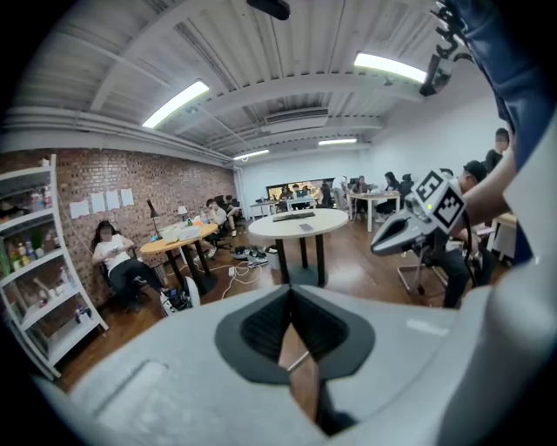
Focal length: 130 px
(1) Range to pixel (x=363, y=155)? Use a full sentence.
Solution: In this image, the depth of pixel (x=363, y=155) is roughly 4.282 m.
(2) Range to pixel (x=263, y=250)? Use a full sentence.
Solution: In this image, the depth of pixel (x=263, y=250) is roughly 2.096 m.
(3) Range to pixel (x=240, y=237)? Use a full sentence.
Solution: In this image, the depth of pixel (x=240, y=237) is roughly 3.455 m.
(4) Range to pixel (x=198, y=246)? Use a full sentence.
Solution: In this image, the depth of pixel (x=198, y=246) is roughly 1.611 m.
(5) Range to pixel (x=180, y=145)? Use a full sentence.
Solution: In this image, the depth of pixel (x=180, y=145) is roughly 2.274 m.
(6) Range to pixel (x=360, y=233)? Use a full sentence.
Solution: In this image, the depth of pixel (x=360, y=233) is roughly 2.456 m.
